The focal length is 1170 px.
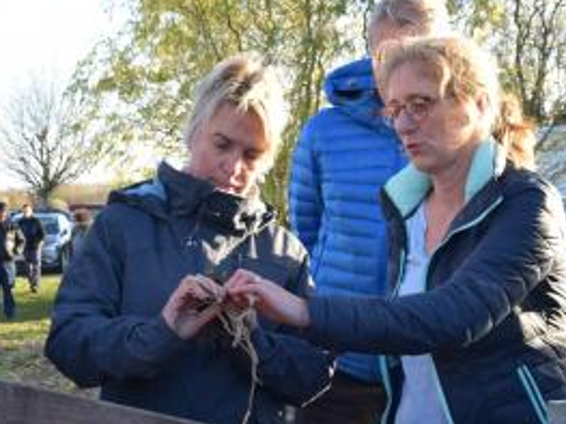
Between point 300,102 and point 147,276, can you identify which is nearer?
point 147,276

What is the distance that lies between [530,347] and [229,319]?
2.21 feet

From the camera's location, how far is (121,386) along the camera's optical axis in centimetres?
280

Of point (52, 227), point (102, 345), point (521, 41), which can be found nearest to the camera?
point (102, 345)

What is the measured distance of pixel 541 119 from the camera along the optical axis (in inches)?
596

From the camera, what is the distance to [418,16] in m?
3.43

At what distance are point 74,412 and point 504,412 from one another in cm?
92

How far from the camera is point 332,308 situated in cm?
250

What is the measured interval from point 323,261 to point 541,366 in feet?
3.72

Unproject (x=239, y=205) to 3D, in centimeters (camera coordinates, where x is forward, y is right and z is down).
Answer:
(290, -11, -2)

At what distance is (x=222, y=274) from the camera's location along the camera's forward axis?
9.32 ft

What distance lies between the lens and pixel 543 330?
105 inches

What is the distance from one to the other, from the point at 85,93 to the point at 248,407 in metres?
13.4

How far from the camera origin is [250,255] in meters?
2.96

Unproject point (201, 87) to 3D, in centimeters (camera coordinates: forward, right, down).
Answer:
(296, -21, -31)

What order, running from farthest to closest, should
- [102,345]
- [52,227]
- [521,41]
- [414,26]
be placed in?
[52,227] > [521,41] > [414,26] > [102,345]

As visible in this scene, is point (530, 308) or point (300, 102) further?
point (300, 102)

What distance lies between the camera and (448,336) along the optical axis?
2.44 meters

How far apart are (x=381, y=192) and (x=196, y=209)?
1.57 ft

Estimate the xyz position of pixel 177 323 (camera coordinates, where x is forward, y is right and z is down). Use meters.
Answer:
(2.57, -0.23, 0.25)

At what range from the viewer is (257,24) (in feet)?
50.6

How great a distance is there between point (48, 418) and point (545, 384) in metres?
1.09

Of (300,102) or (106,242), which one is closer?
(106,242)
